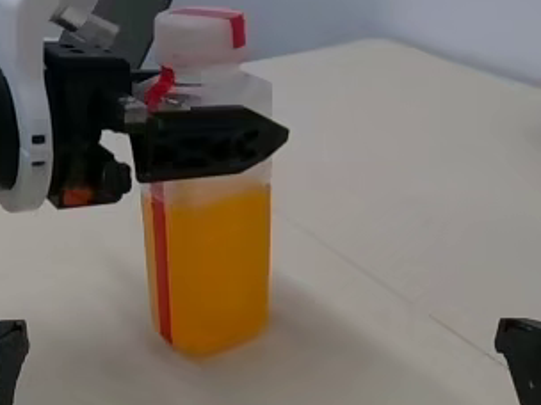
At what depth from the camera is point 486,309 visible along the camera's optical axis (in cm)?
39.7

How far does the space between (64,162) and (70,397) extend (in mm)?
113

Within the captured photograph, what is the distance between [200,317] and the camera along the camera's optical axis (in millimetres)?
350

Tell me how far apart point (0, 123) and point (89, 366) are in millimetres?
136

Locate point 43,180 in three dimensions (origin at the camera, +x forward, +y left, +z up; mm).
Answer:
(266, 88, 9)

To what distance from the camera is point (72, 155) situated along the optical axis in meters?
0.275

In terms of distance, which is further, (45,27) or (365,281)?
(365,281)

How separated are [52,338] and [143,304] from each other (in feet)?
0.182

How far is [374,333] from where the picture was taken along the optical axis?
14.65 inches

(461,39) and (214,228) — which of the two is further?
(461,39)

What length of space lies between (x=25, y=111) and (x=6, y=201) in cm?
4.3

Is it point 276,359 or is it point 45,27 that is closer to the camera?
point 45,27

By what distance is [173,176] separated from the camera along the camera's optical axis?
0.989ft

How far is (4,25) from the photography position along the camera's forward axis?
253 mm

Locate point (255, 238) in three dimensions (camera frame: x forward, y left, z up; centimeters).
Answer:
(35.5, 0.8, -1.9)

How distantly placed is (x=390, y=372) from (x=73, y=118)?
192mm

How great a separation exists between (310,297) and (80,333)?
0.427ft

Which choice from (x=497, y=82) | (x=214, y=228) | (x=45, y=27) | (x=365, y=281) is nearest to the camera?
(x=45, y=27)

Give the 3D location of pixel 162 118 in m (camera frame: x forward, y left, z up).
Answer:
(0.284, 0.044, 0.034)

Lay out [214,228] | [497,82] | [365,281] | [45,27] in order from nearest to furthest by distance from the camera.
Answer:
[45,27] < [214,228] < [365,281] < [497,82]

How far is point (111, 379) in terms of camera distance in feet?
1.064

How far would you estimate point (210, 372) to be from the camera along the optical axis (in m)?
0.334

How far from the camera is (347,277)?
1.383 ft
